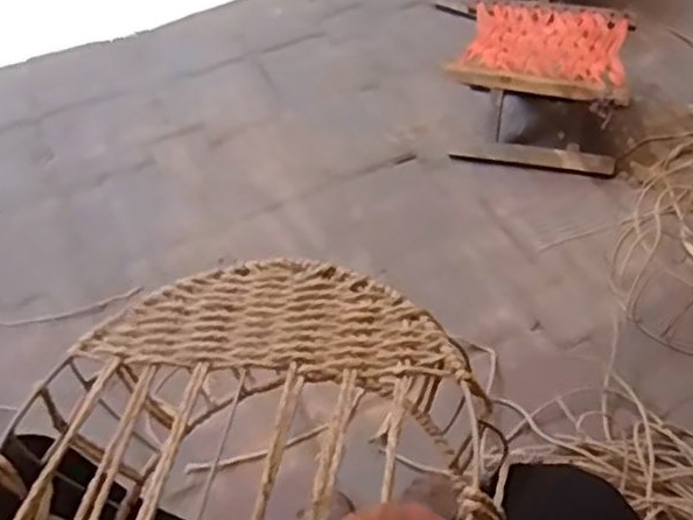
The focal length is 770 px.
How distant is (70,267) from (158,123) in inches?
12.55

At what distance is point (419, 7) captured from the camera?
1673mm

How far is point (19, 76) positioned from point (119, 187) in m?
0.400

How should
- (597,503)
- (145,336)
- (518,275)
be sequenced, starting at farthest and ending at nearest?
(518,275) → (145,336) → (597,503)

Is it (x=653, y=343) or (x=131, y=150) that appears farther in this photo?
(x=131, y=150)

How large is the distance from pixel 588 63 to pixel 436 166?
302 millimetres

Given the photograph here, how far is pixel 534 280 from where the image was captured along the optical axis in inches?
45.96

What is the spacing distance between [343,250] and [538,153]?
37.7 cm

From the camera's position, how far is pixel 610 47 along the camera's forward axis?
121.7cm

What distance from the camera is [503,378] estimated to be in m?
1.028

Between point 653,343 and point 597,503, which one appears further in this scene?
point 653,343

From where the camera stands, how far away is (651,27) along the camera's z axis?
5.094ft

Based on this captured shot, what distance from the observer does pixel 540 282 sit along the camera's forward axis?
1.161 meters

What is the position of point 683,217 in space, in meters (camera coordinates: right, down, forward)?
(0.535, -0.068, 1.166)

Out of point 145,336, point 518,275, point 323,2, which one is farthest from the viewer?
point 323,2

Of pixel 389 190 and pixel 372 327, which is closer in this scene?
pixel 372 327

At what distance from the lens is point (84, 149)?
143.4 cm

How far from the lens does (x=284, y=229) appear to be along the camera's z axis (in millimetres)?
1326

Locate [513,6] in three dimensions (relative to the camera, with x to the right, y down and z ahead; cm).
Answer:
(28.7, -43.1, 129.5)

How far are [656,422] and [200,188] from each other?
83.8 centimetres

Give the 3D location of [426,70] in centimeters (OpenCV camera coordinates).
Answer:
(15.9, -36.6, 149.4)

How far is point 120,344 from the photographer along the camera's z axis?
507 millimetres

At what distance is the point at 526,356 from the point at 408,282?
19.4cm
